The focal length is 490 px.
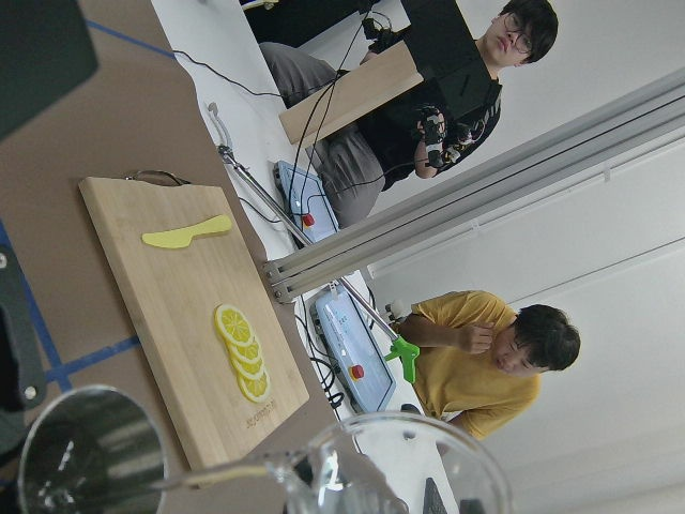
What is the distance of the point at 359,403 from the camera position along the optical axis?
41.33 inches

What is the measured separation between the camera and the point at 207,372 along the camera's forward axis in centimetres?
53.5

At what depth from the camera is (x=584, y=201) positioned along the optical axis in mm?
2356

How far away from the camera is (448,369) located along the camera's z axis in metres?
1.819

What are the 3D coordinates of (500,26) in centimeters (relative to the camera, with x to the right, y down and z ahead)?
(47.3, -69.2, 149.3)

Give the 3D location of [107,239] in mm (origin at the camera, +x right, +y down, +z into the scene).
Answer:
(-236, -16, 494)

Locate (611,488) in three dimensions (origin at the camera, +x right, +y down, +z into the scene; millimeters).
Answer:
(1205, 1051, 2217)

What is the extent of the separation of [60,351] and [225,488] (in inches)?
8.76

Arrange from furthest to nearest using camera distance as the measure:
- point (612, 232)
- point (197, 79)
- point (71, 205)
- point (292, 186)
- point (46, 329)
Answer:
point (612, 232), point (292, 186), point (197, 79), point (71, 205), point (46, 329)

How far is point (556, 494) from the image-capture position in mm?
2340

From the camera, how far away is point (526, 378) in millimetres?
1727

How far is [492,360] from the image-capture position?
170.5 centimetres

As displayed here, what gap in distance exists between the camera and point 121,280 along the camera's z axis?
49.2 cm

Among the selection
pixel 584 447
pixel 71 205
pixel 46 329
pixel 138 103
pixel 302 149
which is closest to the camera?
pixel 46 329

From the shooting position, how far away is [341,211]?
151.7cm

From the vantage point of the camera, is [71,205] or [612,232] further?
[612,232]

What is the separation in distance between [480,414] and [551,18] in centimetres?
135.1

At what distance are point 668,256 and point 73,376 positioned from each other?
8.350ft

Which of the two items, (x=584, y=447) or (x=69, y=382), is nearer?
(x=69, y=382)

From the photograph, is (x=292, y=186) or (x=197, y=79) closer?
(x=197, y=79)

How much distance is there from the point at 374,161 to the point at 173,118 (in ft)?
3.355

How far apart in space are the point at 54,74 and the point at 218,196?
612 mm

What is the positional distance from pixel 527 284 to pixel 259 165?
178.4 cm
